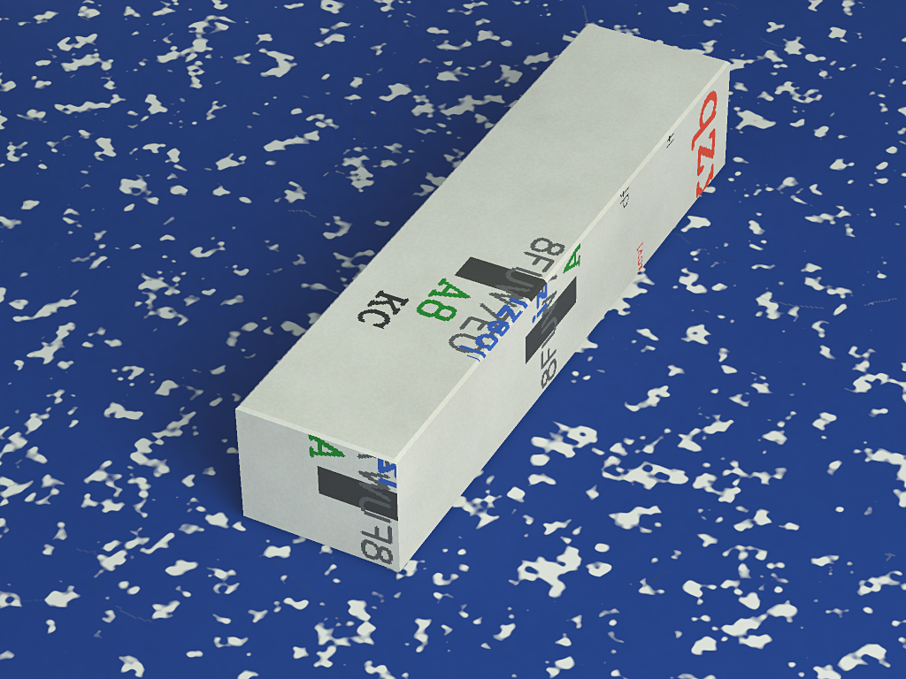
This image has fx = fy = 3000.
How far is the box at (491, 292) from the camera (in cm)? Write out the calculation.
Physical span: about 5.4 cm
Endpoints: (405, 224), (571, 356)
Apparent span = sqrt((571 - 405)^2 + (356 - 224)^2) = 212 px
Depth = focal length * physical span / apparent span = 3000 * 5.4 / 212 = 76.4 cm
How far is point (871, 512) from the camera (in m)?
0.71
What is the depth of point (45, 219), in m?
0.81
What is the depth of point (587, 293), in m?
0.75
